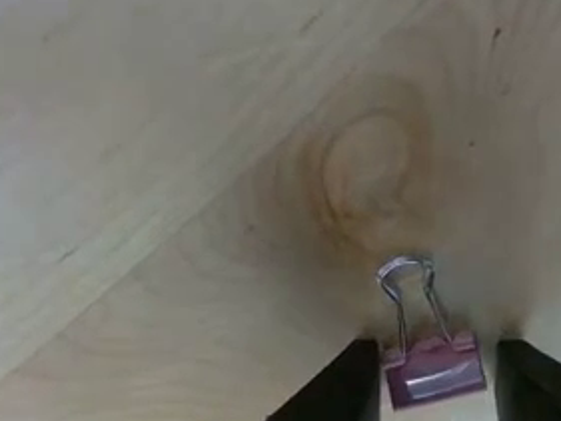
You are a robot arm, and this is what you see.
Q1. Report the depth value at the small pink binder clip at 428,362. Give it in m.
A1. 0.092

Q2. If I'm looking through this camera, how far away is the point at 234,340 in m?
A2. 0.097

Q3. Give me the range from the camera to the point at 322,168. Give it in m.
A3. 0.084

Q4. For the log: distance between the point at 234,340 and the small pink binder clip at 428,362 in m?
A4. 0.029

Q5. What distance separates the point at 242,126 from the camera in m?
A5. 0.084

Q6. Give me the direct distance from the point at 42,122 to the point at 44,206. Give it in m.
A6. 0.012

